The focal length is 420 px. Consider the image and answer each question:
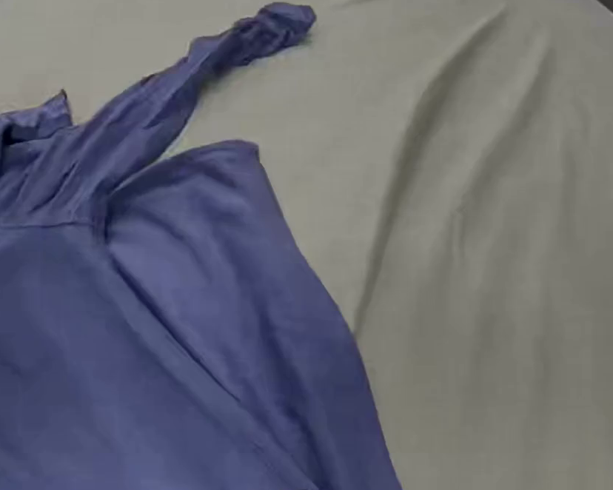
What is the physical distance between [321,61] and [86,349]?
13.60 inches

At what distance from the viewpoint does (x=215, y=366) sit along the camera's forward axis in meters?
0.202

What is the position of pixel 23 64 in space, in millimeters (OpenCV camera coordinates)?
(-405, -280, 495)

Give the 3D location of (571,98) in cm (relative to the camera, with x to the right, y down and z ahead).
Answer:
(28.4, -17.0, 38.7)

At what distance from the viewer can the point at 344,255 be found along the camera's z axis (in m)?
0.249

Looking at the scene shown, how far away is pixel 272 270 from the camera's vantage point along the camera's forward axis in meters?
0.239

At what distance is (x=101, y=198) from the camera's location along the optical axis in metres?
0.275

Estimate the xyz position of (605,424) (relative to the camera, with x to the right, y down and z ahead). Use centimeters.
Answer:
(16.6, 9.2, 17.8)

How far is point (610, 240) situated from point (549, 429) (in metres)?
0.162

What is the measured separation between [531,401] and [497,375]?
24 mm

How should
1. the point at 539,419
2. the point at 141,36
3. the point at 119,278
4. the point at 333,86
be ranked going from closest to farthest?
the point at 539,419
the point at 119,278
the point at 333,86
the point at 141,36

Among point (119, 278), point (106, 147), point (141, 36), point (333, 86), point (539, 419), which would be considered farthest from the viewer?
point (141, 36)

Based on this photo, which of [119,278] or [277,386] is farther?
[119,278]

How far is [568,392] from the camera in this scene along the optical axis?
0.192m

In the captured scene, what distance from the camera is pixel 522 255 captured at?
0.250m

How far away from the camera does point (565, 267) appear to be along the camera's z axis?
244 millimetres

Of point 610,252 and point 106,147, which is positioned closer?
point 610,252

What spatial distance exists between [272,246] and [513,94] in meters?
0.304

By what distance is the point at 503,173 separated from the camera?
300 millimetres

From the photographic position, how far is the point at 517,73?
41.0 centimetres

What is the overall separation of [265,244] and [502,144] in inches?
8.55

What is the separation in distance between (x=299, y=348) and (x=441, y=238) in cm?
11.7

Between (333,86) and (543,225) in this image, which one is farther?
(333,86)
